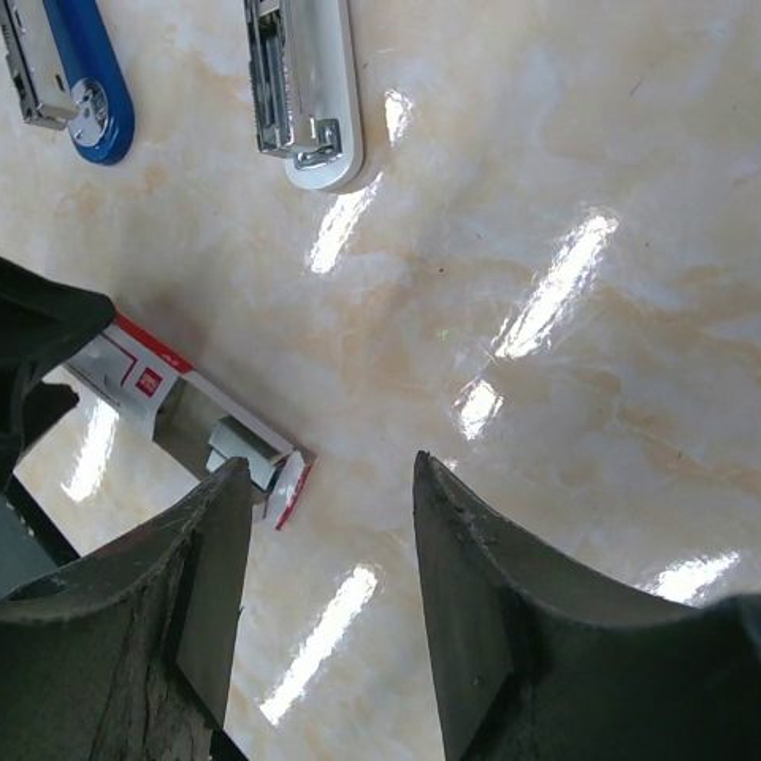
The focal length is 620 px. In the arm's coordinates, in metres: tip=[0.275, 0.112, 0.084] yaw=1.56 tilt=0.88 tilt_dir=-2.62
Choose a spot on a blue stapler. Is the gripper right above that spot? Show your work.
Blue stapler: pixel (61, 59)
Going straight down, the gripper lands at: (449, 418)
Gap right in the image ≈ -0.177 m
Gap up in the image ≈ 0.141 m
Image right, in the arm's axes = (cos(yaw), sin(yaw)) = (cos(1.56), sin(1.56)) = (0.011, 1.000)
Image up, in the arm's axes = (-sin(yaw), cos(yaw)) = (-1.000, 0.011)
Move = gap right · image right + gap up · image up = -0.177 · (0.011, 1.000) + 0.141 · (-1.000, 0.011) = (-0.143, -0.175) m
Target = tip + move = (0.275, 0.112) + (-0.143, -0.175) = (0.132, -0.063) m
Length of the move = √((-0.143)² + (-0.175)²) = 0.226 m
Lined up (within 0.02 m)? 0.226 ≥ 0.02, so no
